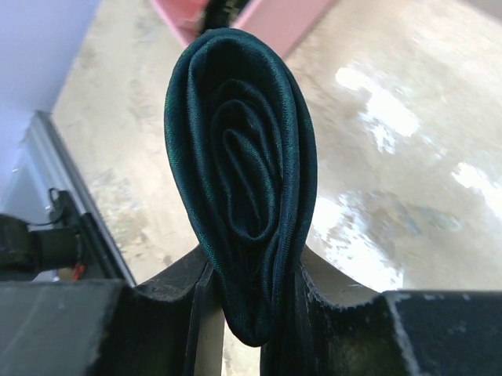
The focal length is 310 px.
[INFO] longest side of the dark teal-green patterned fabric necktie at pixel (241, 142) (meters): 0.078
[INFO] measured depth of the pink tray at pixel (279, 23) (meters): 0.257
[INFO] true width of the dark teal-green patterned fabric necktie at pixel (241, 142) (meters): 0.043
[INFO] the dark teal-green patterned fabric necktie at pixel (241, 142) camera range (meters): 0.103
